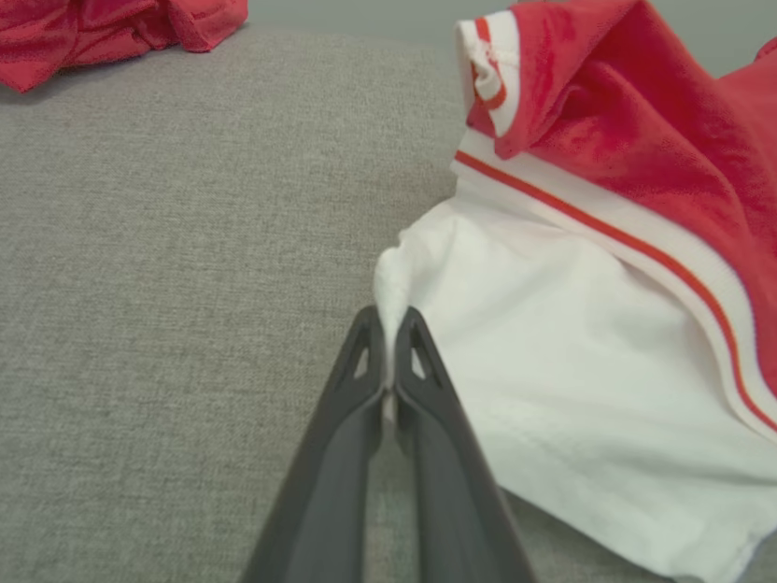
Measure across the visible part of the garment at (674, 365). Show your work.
Real span ≈ 14.4 cm
Edge pixels: (674, 37), (674, 577)
Span in the image = 577 - 37 = 540 px
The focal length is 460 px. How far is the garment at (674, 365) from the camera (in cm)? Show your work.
Distance from the camera = focal length · real span / span in the image = 460 · 14.4 / 540 = 12.3 cm
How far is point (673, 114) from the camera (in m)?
0.134
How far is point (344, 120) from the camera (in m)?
0.221
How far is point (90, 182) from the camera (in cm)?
17.7
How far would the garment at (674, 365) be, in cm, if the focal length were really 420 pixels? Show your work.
Distance from the camera = focal length · real span / span in the image = 420 · 14.4 / 540 = 11.2 cm
